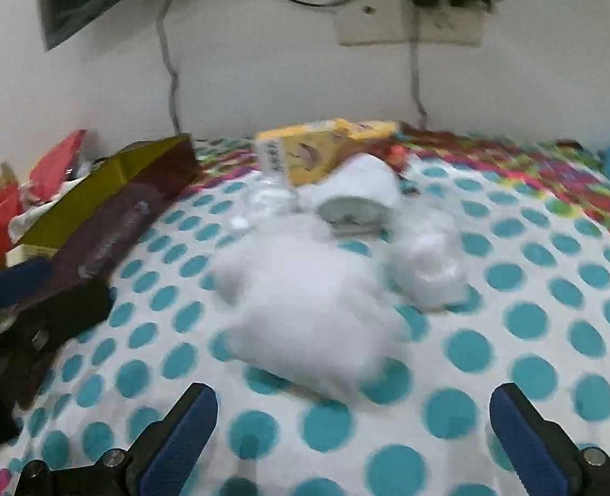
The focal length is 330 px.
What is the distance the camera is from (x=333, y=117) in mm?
428

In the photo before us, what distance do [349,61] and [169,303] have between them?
343mm

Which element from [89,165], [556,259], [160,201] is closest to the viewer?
[556,259]

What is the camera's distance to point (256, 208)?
0.223m

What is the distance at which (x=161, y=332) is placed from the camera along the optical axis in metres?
0.192

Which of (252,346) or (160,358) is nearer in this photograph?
(252,346)

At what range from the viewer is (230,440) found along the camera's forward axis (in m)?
0.127

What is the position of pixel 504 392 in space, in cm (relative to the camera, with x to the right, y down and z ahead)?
(6.2, 4.5, 8.4)

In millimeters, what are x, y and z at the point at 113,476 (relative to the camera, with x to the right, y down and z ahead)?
(-49, 51, 56)

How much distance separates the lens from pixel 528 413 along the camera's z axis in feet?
0.229

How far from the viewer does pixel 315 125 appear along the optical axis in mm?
288

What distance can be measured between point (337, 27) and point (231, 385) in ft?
1.300

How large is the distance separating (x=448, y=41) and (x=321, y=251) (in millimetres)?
332

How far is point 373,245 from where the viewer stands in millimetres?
214

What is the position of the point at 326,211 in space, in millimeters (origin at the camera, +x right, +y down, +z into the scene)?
(14, -24, 218)

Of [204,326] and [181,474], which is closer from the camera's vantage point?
[181,474]

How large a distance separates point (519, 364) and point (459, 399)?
0.035 metres

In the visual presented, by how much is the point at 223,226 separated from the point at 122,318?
0.112m

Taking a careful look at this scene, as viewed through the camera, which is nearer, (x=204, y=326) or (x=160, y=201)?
(x=204, y=326)

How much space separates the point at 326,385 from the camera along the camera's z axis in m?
0.119

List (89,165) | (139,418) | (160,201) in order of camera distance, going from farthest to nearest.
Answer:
1. (89,165)
2. (160,201)
3. (139,418)

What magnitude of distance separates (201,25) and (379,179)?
406mm

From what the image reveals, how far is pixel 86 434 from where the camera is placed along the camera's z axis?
0.454 ft
